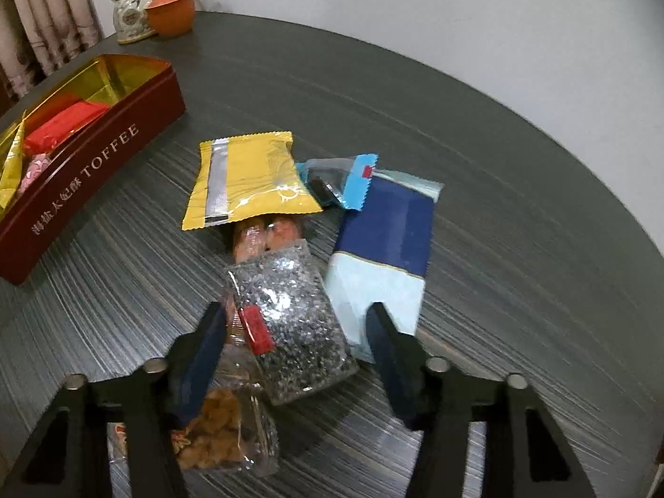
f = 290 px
Taking depth into account, the silver glitter packet seen at (x=296, y=337) and the yellow packet seen at (x=248, y=175) are 10 cm apart.
Of the yellow packet seen at (x=248, y=175) and the silver glitter packet seen at (x=296, y=337), the one nearer the lens is the silver glitter packet.
From the image, the width of the silver glitter packet seen at (x=296, y=337) is estimated at 4 cm.
